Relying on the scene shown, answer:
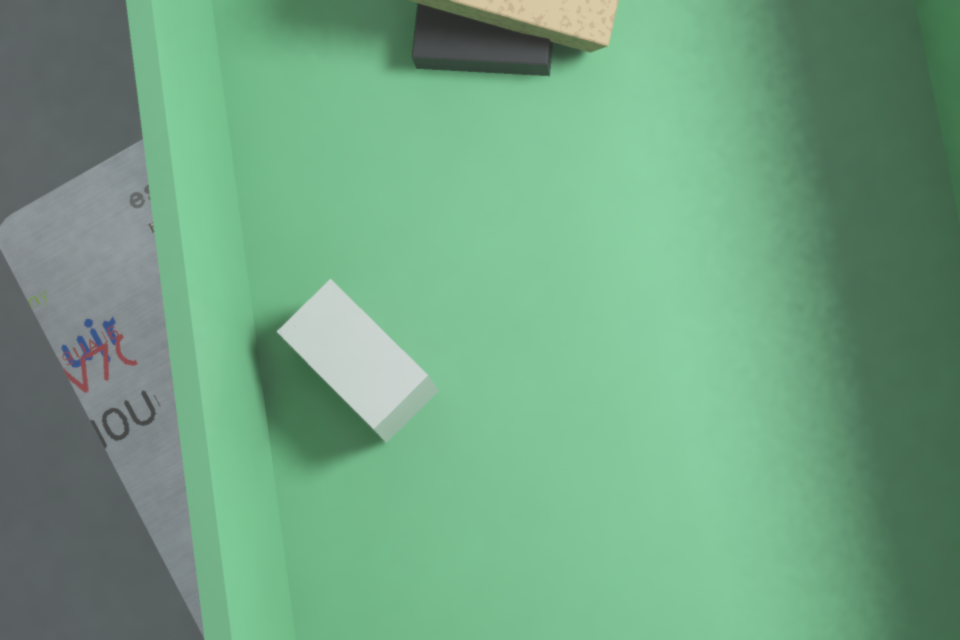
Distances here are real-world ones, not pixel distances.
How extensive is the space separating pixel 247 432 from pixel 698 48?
32.0 cm

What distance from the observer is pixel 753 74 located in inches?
50.63

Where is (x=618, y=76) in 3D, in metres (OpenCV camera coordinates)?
(0.074, -0.131, 1.294)

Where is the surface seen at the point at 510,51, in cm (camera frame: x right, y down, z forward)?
(1.6, -14.3, 128.2)

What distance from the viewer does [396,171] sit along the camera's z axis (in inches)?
51.04

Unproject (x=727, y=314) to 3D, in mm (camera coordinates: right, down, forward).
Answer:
(129, -3, 1260)

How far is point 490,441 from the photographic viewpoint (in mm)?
1259

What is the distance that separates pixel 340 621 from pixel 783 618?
0.747 feet

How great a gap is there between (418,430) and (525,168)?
152 mm

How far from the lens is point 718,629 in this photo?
122.6 cm

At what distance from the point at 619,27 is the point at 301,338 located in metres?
0.24

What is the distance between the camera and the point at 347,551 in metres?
1.25

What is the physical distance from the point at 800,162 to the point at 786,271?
0.196 feet

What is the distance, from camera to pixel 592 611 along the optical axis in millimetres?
1235

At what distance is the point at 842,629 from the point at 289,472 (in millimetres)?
298

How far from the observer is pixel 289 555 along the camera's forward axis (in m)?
1.26

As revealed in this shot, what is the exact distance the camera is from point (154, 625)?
1261mm

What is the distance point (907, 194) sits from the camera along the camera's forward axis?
1.26m
